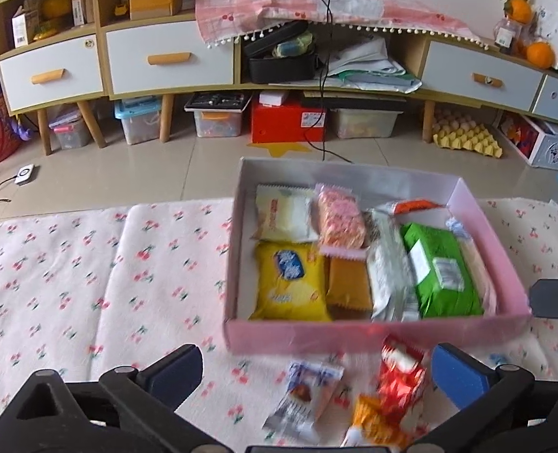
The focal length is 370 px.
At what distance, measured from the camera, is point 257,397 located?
9.27 inches

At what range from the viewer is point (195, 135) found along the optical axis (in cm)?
114.3

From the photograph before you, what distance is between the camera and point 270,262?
11.67 inches

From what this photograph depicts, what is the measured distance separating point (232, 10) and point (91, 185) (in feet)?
2.026

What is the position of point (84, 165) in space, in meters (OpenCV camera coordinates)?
(-0.620, -0.205, 1.036)

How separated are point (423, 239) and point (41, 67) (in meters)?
1.119

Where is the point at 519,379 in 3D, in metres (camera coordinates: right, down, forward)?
(0.063, 0.039, 0.075)

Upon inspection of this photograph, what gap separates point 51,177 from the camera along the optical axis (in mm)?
988

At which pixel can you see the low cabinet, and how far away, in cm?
(162, 61), 89.9 cm

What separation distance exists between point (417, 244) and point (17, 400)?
30.5 cm

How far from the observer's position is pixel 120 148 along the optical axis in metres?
1.098

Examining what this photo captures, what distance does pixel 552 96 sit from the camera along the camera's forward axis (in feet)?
3.248

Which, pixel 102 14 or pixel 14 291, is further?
pixel 102 14

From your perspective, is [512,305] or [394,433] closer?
[394,433]

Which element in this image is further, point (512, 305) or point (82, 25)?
point (82, 25)

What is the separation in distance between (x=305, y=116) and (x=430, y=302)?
895 mm

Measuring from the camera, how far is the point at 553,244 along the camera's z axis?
1.209 feet

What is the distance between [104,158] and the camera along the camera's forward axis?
1.056m
